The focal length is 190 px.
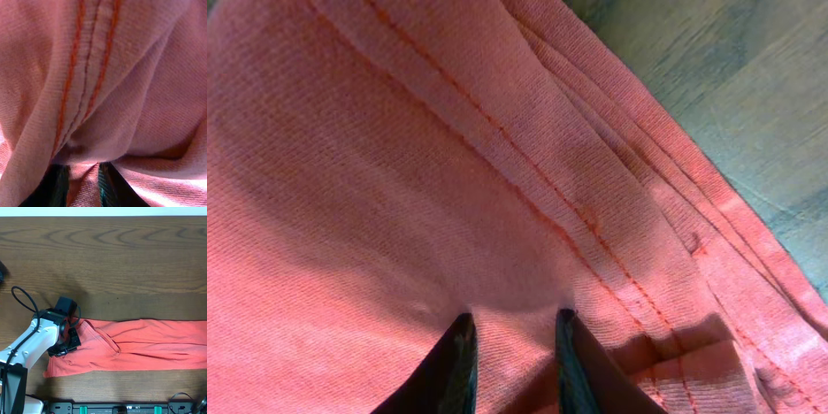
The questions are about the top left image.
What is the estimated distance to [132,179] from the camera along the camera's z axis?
9.0 cm

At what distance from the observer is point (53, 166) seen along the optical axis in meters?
0.081

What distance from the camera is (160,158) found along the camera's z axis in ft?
0.272

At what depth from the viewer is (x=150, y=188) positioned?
92 mm

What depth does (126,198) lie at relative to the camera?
0.059 meters

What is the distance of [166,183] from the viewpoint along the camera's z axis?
0.090m

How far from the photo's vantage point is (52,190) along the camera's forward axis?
0.063m

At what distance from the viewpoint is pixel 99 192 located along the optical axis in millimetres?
92
